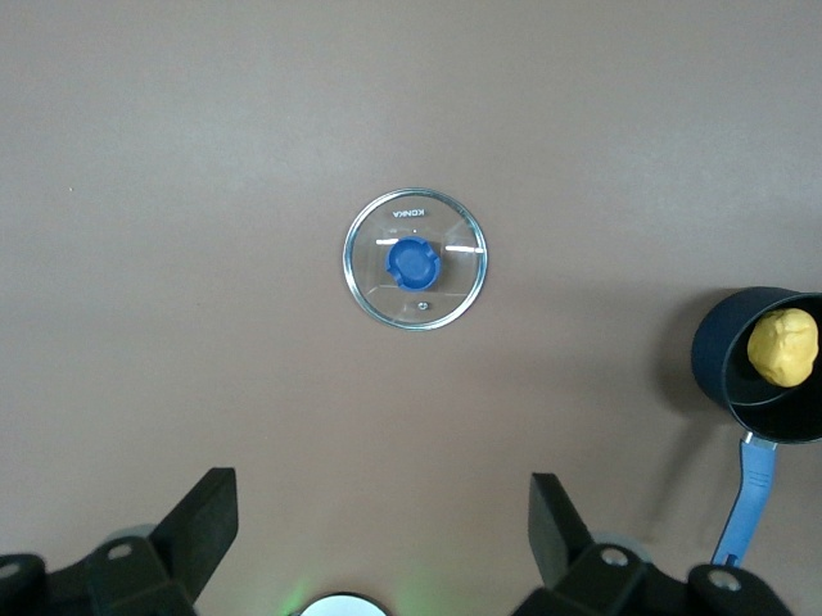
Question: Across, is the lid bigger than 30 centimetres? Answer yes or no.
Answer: no

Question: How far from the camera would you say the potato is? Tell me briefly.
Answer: The depth is 55.3 centimetres.

